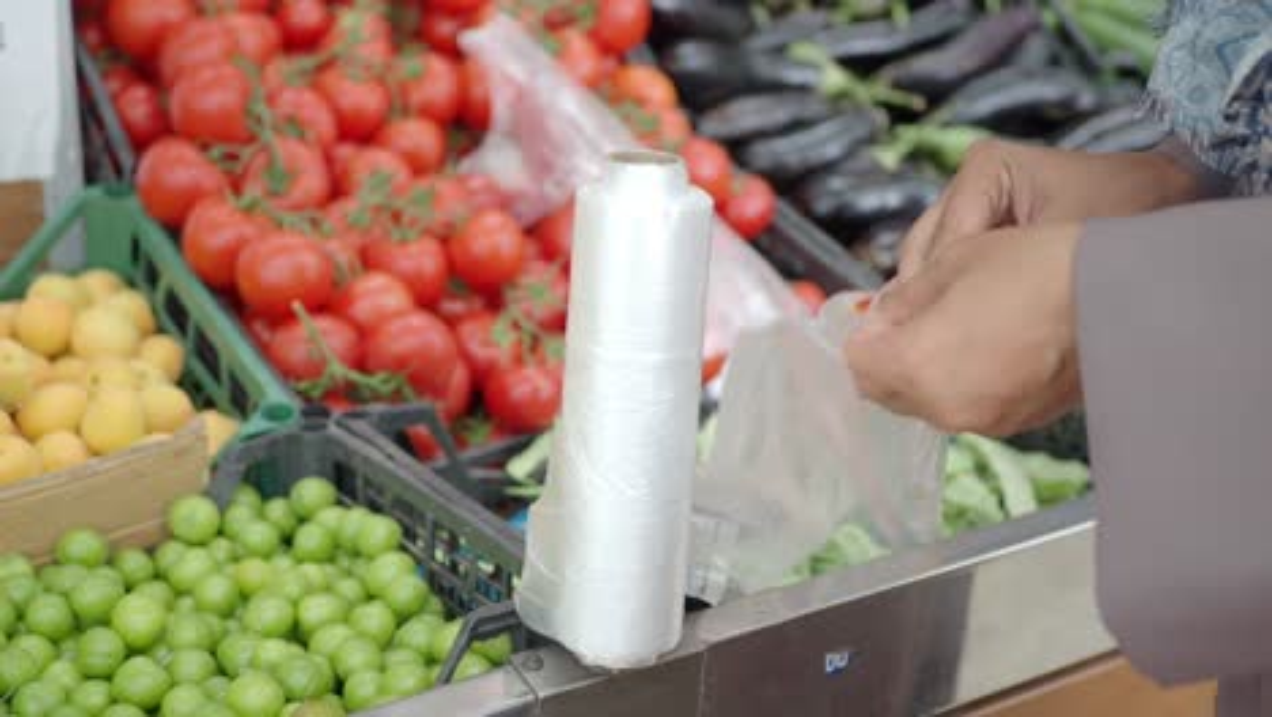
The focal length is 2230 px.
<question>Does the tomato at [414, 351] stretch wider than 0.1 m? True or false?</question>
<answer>false</answer>
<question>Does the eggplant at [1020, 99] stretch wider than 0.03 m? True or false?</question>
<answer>true</answer>
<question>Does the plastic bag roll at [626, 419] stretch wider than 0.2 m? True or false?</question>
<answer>false</answer>
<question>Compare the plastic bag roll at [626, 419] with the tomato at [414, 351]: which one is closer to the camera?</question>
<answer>The plastic bag roll, it seems.</answer>
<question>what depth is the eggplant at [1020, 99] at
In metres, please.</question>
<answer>Looks like 2.139 m.</answer>
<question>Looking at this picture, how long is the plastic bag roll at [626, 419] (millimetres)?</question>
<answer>I make the plastic bag roll at [626, 419] about 254 mm.</answer>
